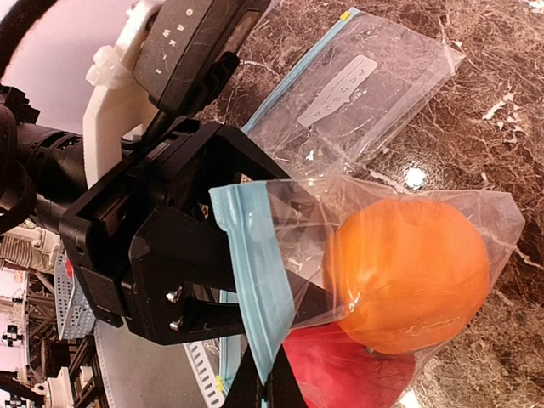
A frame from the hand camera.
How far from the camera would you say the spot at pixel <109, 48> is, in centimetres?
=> Its depth is about 7.3 centimetres.
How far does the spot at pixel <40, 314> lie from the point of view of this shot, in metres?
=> The camera is 2.292 metres from the spot at pixel <40, 314>.
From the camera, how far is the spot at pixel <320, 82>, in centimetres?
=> It's roughly 31.6 centimetres from the lens.
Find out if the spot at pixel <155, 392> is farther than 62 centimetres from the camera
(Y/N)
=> N
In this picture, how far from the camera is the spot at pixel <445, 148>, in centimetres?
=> Its depth is about 20.8 centimetres.
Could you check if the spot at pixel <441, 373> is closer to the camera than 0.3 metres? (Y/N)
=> Y
